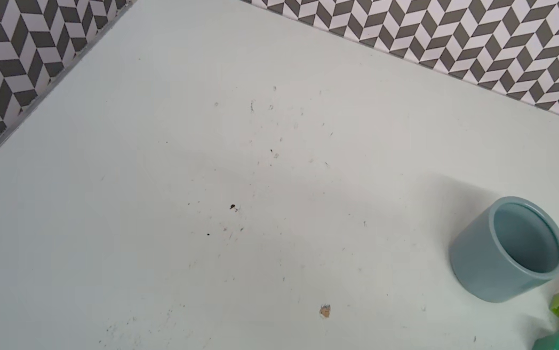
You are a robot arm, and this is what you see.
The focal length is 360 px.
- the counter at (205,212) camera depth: 354 millimeters
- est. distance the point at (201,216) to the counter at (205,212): 5 millimeters
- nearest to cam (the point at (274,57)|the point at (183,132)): the point at (183,132)
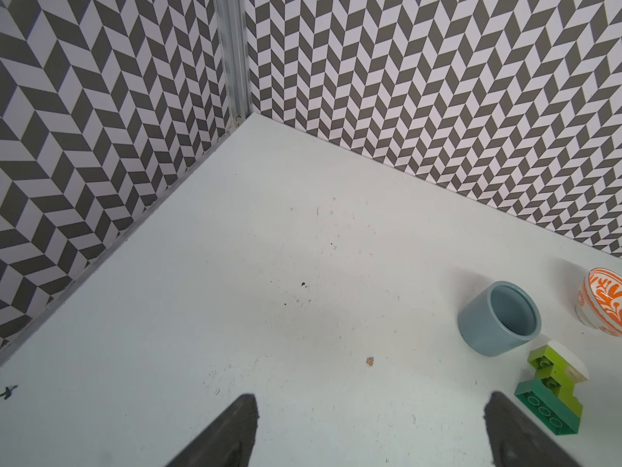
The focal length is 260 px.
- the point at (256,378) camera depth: 289 millimeters
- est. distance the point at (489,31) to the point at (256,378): 547 millimeters
